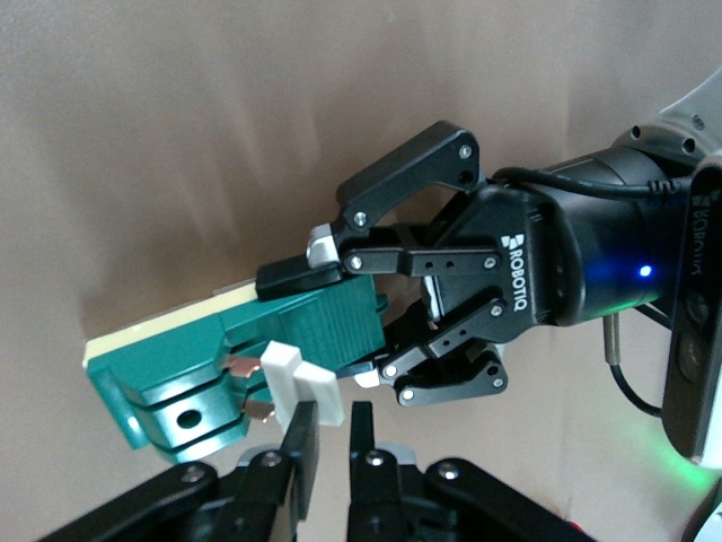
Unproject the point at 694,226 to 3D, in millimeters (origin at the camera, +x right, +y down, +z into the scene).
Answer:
(105, -15, 138)

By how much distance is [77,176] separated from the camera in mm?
158

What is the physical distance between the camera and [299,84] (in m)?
0.179

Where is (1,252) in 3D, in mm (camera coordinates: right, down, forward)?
(-131, -7, 156)

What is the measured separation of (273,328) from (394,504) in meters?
0.101

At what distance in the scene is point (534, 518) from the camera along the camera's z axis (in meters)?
0.092

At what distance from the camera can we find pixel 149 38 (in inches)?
6.01

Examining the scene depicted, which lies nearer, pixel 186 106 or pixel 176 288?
pixel 186 106

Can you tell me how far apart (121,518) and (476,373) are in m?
0.165

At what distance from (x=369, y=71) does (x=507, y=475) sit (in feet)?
1.050

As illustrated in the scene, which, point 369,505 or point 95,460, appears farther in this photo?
point 95,460

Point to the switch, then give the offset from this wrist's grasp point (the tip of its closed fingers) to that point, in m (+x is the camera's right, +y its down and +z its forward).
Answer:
(226,350), offset (-0.042, -0.030, 0.004)

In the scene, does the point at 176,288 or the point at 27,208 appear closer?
the point at 27,208

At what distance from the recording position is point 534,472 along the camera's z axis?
36.7 cm

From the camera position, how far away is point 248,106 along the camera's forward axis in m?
0.174

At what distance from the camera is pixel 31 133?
14.8cm

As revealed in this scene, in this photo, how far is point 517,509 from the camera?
0.095 meters

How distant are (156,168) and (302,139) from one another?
60 mm
